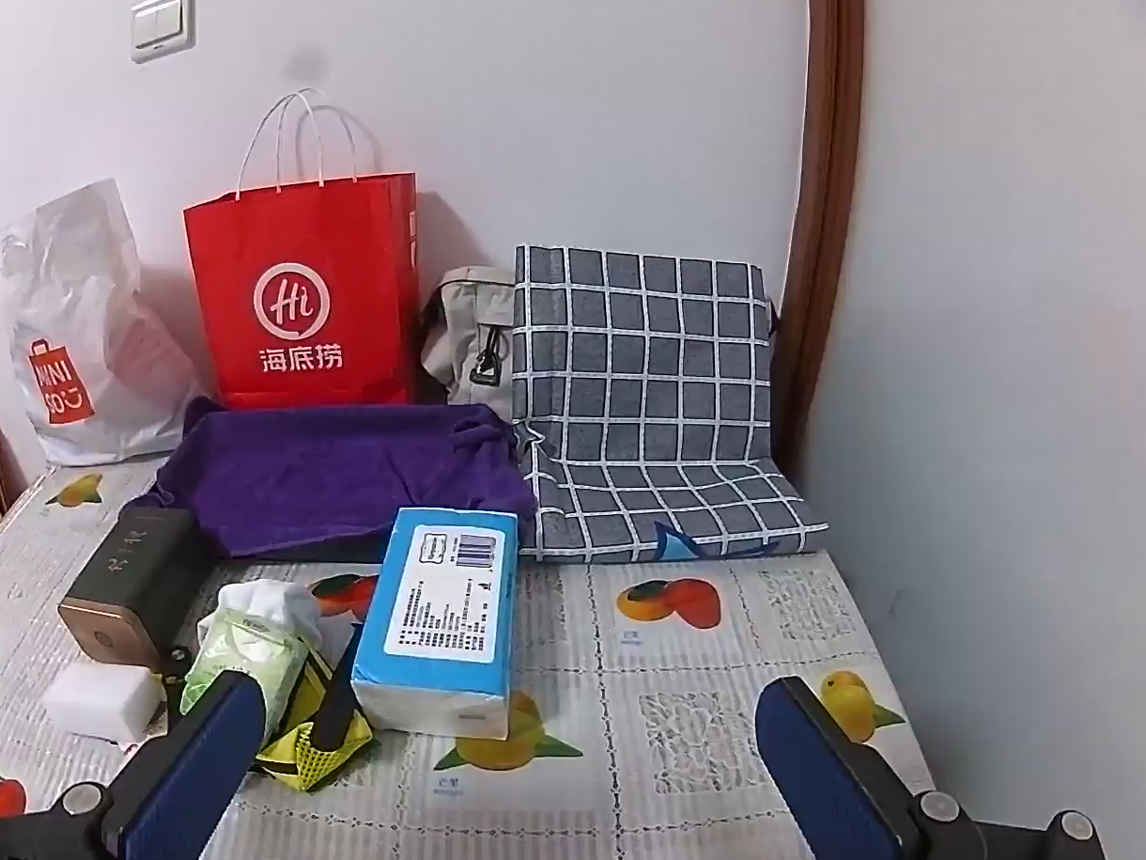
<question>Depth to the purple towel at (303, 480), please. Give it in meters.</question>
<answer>0.550</answer>
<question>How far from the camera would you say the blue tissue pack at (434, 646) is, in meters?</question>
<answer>0.328</answer>
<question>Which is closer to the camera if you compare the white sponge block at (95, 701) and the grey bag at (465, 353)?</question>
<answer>white sponge block</answer>
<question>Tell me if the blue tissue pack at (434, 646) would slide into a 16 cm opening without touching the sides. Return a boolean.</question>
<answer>True</answer>
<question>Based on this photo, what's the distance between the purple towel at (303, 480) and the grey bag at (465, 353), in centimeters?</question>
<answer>21.7</answer>
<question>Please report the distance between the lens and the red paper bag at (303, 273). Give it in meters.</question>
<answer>0.522</answer>
